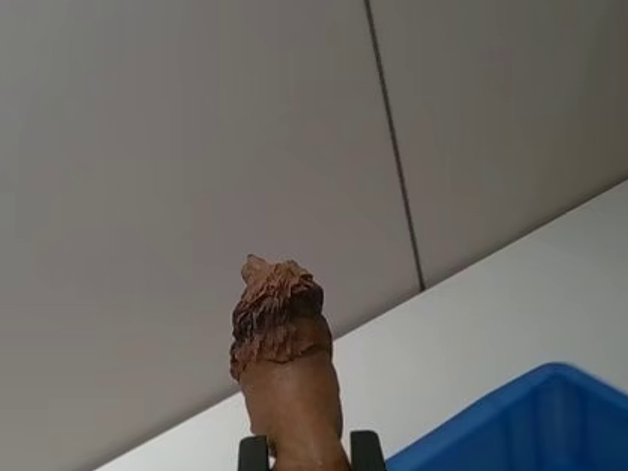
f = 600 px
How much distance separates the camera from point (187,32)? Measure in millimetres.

427 mm

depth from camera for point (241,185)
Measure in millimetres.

477 mm

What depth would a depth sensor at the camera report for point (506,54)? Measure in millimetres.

575 mm

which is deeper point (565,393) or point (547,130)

Point (547,130)

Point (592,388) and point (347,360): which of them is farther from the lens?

Point (347,360)

